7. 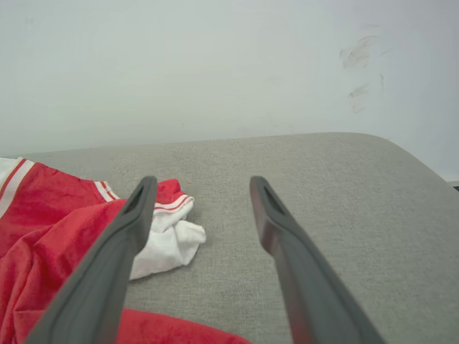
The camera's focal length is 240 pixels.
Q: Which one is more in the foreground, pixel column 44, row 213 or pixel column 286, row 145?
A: pixel column 44, row 213
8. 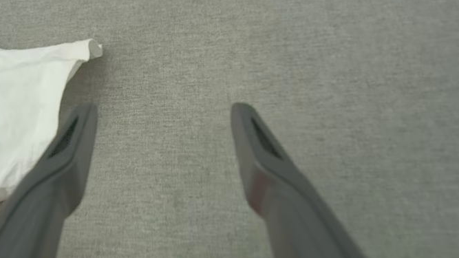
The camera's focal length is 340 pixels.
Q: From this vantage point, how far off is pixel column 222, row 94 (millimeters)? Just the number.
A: 199
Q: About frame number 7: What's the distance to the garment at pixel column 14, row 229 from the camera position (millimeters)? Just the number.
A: 224
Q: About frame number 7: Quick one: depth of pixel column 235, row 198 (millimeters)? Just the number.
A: 303
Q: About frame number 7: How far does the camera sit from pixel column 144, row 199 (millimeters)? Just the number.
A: 89
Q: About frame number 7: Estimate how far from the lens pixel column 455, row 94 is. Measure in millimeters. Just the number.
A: 622
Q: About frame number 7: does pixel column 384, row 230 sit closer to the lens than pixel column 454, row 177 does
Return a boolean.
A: true
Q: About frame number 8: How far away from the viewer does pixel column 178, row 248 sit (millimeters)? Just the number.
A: 173
